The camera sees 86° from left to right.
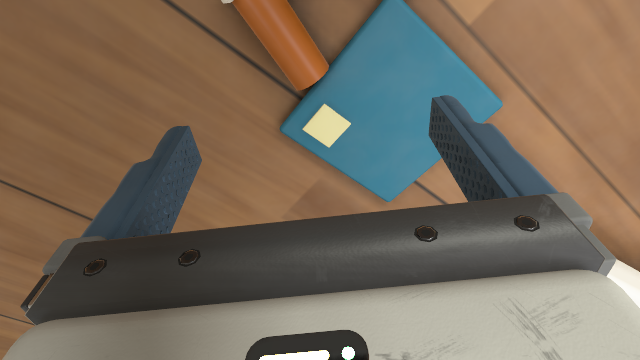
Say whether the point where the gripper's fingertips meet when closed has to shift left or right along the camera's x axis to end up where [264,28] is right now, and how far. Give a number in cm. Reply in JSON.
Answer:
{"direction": "left", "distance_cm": 3.8}

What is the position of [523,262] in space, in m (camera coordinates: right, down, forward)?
(0.038, 0.015, 0.063)

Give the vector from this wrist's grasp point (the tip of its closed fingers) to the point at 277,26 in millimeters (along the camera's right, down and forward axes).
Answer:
(-28, -93, 97)

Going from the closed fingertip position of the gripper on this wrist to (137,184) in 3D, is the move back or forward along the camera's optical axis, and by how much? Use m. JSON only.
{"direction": "back", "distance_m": 0.041}

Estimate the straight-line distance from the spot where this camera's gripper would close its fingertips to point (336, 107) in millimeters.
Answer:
174

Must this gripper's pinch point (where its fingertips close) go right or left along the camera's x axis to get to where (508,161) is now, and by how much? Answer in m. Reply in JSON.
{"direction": "right", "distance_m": 0.064}

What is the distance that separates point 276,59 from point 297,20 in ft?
0.112

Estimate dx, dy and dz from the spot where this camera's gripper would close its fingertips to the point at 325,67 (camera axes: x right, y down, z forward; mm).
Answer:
(9, -71, 126)

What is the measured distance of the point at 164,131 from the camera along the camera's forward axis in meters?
0.348

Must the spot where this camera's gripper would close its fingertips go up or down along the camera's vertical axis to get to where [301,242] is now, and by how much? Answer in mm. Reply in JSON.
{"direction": "down", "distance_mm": 37}

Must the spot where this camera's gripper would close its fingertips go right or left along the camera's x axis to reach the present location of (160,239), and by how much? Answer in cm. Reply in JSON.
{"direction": "left", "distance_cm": 3.3}

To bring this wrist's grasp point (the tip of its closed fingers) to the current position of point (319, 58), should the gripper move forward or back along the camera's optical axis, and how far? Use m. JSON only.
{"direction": "forward", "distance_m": 0.122}

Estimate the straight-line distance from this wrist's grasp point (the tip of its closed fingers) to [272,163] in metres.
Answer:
0.219

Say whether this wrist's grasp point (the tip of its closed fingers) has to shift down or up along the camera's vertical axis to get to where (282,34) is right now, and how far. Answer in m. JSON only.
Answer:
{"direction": "up", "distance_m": 0.088}

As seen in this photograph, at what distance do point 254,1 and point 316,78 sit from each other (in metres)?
0.073

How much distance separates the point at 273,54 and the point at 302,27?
3.1 centimetres

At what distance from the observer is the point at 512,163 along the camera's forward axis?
107 millimetres

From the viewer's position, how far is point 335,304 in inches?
2.35

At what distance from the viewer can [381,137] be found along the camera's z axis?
0.351 m

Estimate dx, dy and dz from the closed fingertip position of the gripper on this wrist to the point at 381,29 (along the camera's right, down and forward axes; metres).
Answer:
(0.056, -0.103, 0.126)
